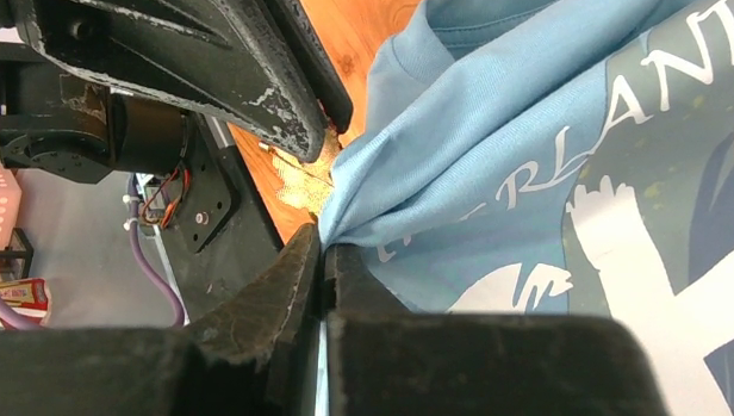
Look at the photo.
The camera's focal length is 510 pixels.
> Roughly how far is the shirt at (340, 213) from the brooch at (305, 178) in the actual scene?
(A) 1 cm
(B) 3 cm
B
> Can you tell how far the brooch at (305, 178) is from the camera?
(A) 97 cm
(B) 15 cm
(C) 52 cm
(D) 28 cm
B
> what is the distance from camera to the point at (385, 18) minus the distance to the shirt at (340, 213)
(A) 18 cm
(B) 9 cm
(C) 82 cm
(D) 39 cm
A
